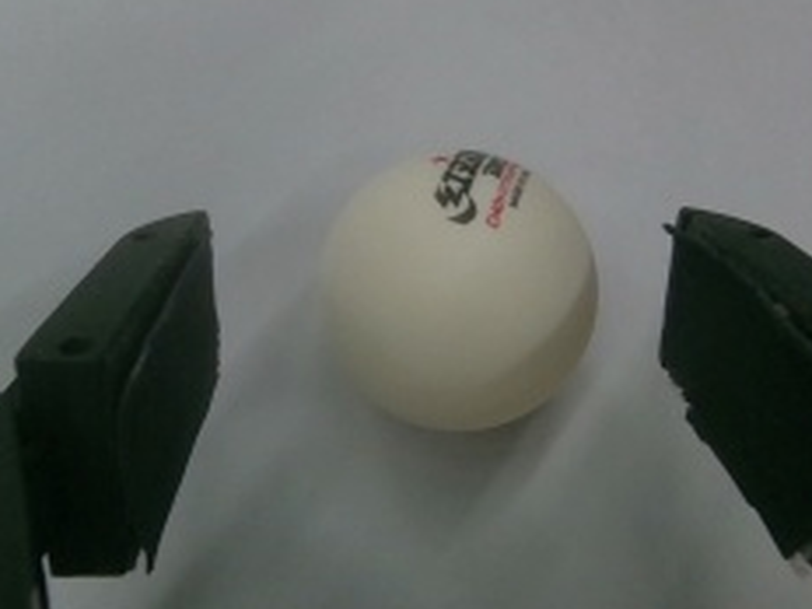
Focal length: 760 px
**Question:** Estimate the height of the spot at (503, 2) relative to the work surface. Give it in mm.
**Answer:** 0

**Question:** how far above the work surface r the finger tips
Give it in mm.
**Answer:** 19

